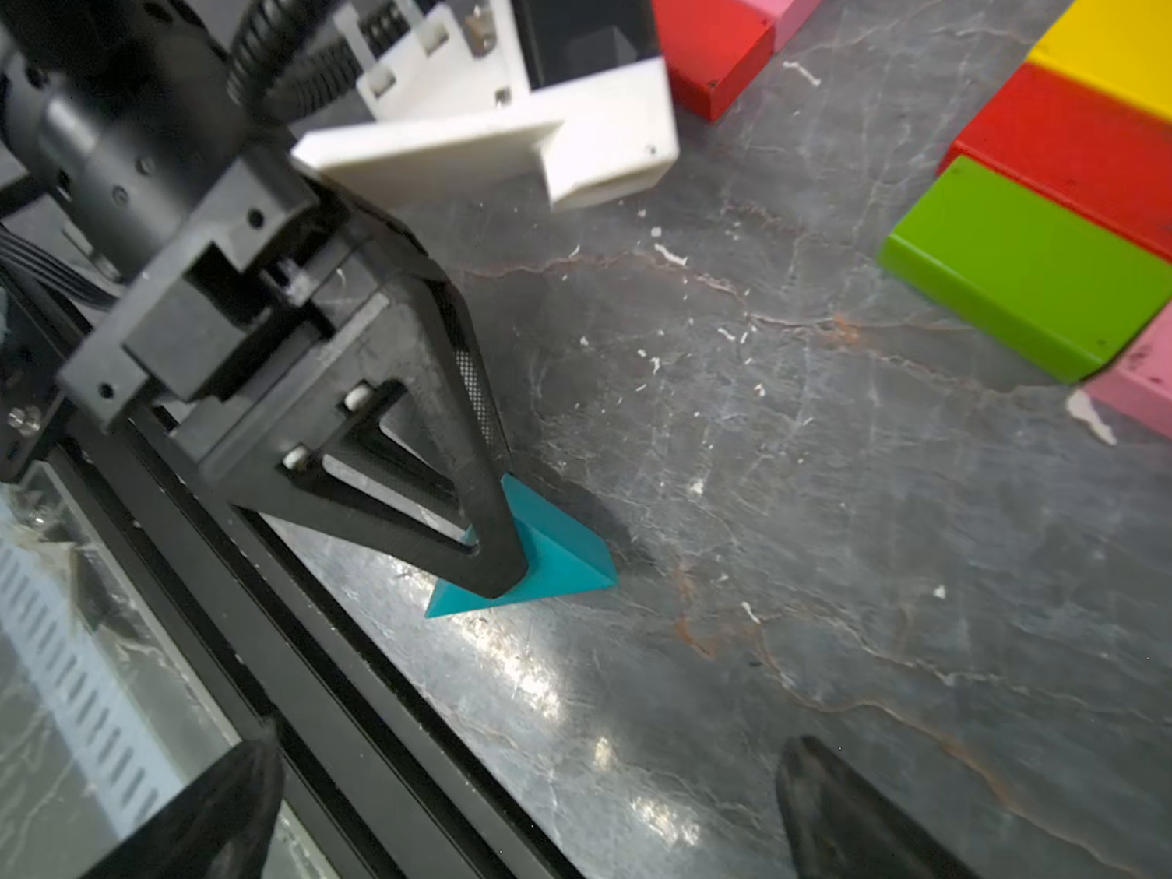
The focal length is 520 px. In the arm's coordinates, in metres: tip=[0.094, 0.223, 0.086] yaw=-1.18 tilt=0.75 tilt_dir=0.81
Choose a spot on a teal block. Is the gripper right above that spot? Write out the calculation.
Teal block: at (569, 556)
Spot straight below the gripper: (620, 686)
Error right in the image ~ -0.007 m
Error up in the image ~ 0.036 m
Image right, in the arm's axes = (cos(yaw), sin(yaw)) = (cos(-1.18), sin(-1.18)) = (0.381, -0.925)
Image up, in the arm's axes = (-sin(yaw), cos(yaw)) = (0.925, 0.381)
Move = error right * image right + error up * image up = -0.007 * (0.381, -0.925) + 0.036 * (0.925, 0.381) = (0.031, 0.020) m
New position = tip + move = (0.094, 0.223) + (0.031, 0.020) = (0.125, 0.243) m
Length of the move = sqrt(0.031**2 + 0.020**2) = 0.037 m
Lined up (within 0.02 m)? 0.037 >= 0.02, so no
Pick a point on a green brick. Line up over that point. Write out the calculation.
Green brick: at (1047, 280)
Spot straight below the gripper: (620, 686)
Error right in the image ~ 0.118 m
Error up in the image ~ 0.104 m
Image right, in the arm's axes = (cos(yaw), sin(yaw)) = (cos(-1.18), sin(-1.18)) = (0.381, -0.925)
Image up, in the arm's axes = (-sin(yaw), cos(yaw)) = (0.925, 0.381)
Move = error right * image right + error up * image up = 0.118 * (0.381, -0.925) + 0.104 * (0.925, 0.381) = (0.141, -0.070) m
New position = tip + move = (0.094, 0.223) + (0.141, -0.070) = (0.235, 0.153) m
Length of the move = sqrt(0.141**2 + (-0.070)**2) = 0.157 m
Lined up to begin with (within 0.02 m)? 0.157 >= 0.02, so no
